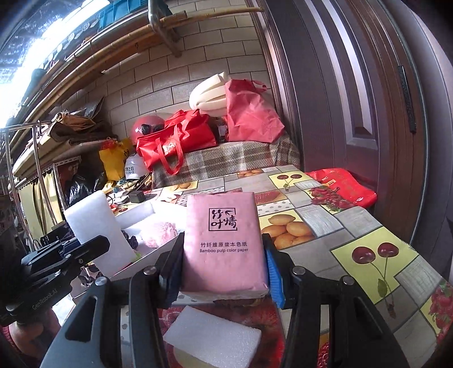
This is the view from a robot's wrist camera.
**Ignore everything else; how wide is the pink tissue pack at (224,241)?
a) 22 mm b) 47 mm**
b

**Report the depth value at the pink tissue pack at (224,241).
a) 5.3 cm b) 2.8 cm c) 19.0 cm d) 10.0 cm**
d

